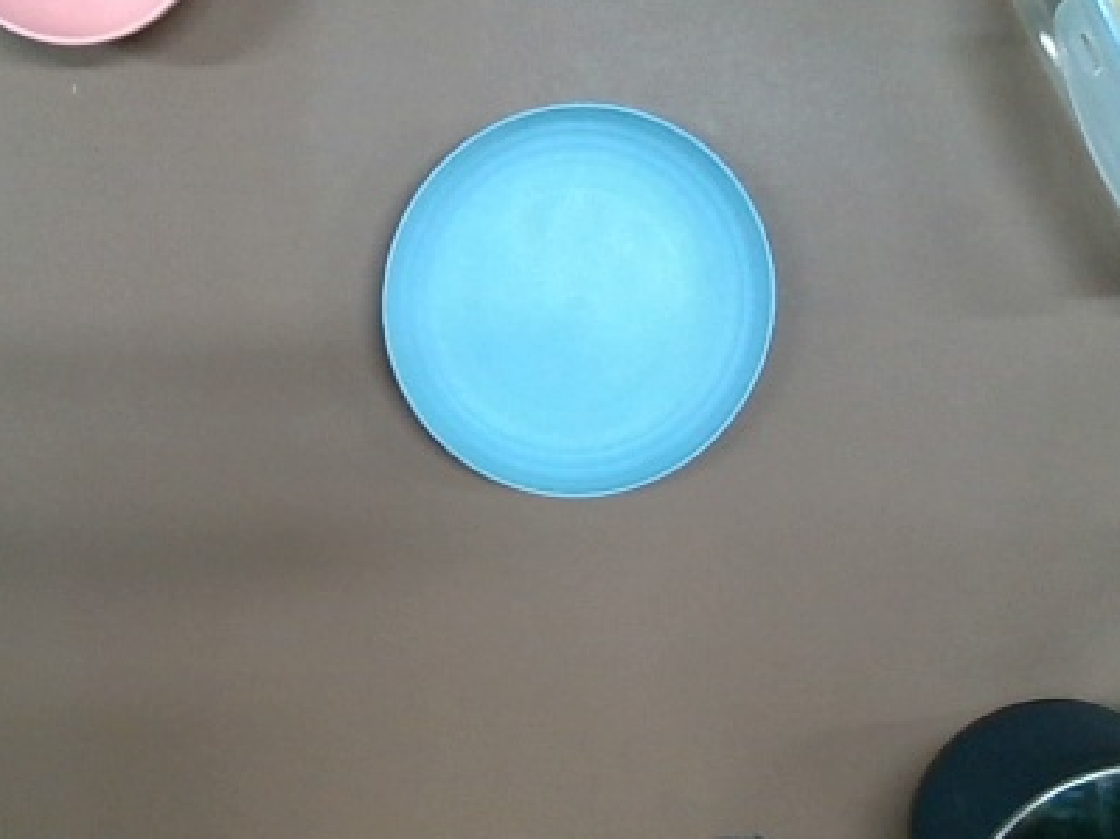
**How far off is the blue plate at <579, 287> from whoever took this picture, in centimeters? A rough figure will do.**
58 centimeters.

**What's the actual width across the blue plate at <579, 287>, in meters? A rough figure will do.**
0.20 meters.

